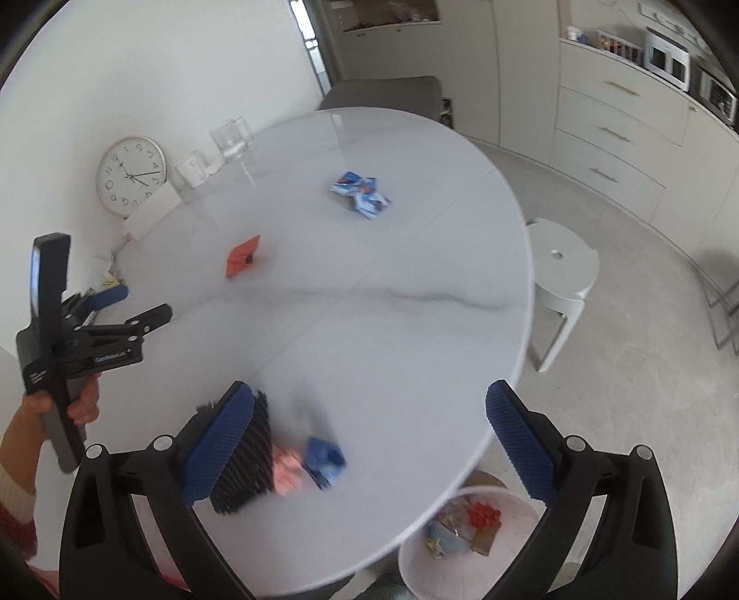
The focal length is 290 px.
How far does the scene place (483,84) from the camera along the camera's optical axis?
1.340m

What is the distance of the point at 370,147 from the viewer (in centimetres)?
54.7

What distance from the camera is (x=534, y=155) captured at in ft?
4.903

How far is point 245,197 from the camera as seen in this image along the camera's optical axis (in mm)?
557

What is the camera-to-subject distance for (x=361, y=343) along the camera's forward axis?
31.0cm

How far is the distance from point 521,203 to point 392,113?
108.6 centimetres

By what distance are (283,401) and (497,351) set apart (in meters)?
0.236

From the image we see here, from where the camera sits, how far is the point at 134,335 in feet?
0.534

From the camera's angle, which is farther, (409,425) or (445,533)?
(445,533)

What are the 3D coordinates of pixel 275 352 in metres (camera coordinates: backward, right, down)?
(-0.328, -0.112, 0.059)

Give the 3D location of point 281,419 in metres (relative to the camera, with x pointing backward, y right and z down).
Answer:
(-0.281, -0.094, 0.125)

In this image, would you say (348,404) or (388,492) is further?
(348,404)

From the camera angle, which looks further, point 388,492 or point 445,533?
point 445,533

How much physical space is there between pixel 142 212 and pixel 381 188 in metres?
0.696

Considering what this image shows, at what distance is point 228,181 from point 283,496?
72.0cm

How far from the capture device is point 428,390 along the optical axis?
266mm

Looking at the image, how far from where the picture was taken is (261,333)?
1.144 ft

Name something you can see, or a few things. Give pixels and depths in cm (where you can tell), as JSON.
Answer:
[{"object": "trash bin", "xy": [416, 561]}, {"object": "blue wad", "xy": [324, 459], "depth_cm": 22.4}]
